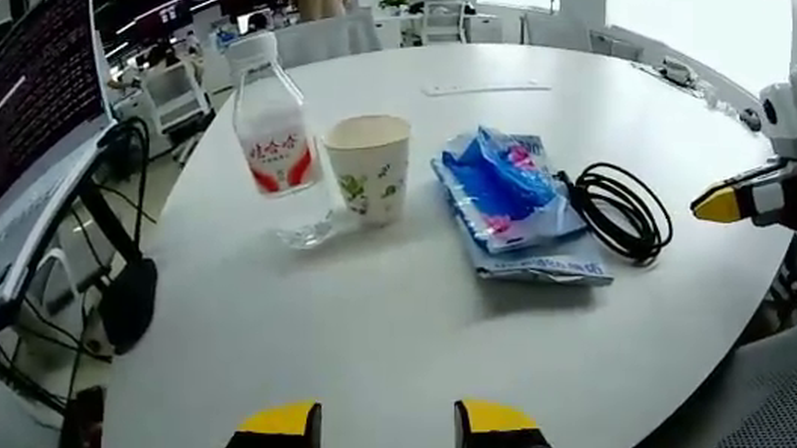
- If the aim is to nudge the blue plastic packet @ (507, 198) so it ends up nearer the paper cup, should the gripper contact the blue plastic packet @ (507, 198) on its left or right side from the camera's perspective?
- right
- If a scanner moves across this frame left to right, which of the blue plastic packet @ (507, 198) or the paper cup gets scanned earlier?
- the paper cup
- Towing the paper cup and the thin white strip away from the lens together, is the paper cup the trailing one?
- yes
